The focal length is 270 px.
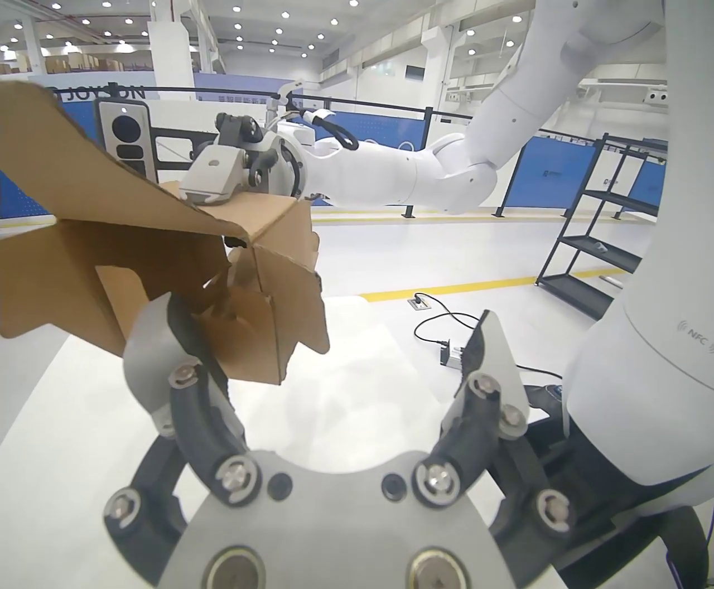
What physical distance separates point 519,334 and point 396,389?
1.473 m

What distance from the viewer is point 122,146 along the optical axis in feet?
0.596

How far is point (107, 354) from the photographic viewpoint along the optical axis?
430 millimetres

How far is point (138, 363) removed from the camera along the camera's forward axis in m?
0.077

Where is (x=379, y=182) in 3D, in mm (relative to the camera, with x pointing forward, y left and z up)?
(359, -52, 159)

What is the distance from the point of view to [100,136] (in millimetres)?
172

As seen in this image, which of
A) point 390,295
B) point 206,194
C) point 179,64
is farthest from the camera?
point 179,64

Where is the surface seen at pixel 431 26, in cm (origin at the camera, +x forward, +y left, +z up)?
(411.0, -150.0, 452.0)

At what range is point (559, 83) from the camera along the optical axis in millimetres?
295

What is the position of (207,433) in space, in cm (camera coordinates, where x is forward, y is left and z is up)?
(6.6, 3.4, -3.4)

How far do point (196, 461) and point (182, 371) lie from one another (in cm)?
2.7

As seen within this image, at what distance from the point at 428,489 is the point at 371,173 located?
35.8cm

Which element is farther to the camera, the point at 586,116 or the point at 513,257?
the point at 586,116

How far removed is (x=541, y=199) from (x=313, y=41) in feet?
16.638

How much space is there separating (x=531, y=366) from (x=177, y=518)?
1663 mm

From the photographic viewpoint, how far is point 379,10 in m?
4.255

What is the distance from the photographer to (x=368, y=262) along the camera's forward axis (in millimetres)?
2217

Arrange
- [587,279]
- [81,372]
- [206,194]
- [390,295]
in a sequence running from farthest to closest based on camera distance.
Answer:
[587,279] → [390,295] → [81,372] → [206,194]

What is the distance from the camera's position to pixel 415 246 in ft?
8.446

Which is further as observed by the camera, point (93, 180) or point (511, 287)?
point (511, 287)

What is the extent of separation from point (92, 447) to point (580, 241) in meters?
2.582

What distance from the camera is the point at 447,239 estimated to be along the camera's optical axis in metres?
2.769

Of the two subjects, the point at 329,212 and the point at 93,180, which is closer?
the point at 93,180
